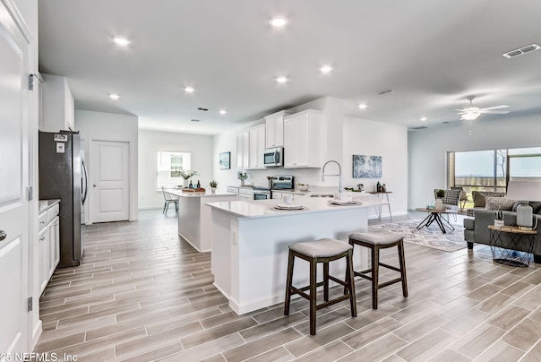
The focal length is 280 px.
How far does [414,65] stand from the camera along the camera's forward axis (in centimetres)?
385

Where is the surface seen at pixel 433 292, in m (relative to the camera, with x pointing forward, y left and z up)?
(2.85, -1.66, -1.13)

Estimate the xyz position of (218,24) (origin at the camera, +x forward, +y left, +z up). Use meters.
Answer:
(2.80, 0.53, 1.57)

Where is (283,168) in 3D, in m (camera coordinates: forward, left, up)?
(6.80, -0.31, 0.29)

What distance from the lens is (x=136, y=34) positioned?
9.78 feet

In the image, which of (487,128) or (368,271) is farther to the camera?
(487,128)

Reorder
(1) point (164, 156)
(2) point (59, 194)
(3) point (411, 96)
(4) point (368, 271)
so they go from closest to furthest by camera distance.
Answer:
(4) point (368, 271)
(2) point (59, 194)
(3) point (411, 96)
(1) point (164, 156)

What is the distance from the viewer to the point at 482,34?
300 centimetres

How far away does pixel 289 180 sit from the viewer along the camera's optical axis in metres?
6.30

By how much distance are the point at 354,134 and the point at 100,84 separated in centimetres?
590

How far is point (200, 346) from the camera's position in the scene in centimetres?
193

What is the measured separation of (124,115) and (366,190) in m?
6.63

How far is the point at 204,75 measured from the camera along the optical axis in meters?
4.23

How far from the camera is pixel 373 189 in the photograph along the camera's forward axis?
7867mm

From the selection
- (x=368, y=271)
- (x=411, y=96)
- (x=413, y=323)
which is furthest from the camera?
(x=411, y=96)

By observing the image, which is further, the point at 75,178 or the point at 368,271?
the point at 75,178

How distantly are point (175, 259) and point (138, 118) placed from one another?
4880 mm

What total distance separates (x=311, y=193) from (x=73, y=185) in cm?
386

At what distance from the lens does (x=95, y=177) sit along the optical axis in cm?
664

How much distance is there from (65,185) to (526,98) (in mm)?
7827

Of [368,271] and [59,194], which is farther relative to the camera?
[59,194]

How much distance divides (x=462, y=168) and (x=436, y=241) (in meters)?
4.72

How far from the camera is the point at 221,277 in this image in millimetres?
2774
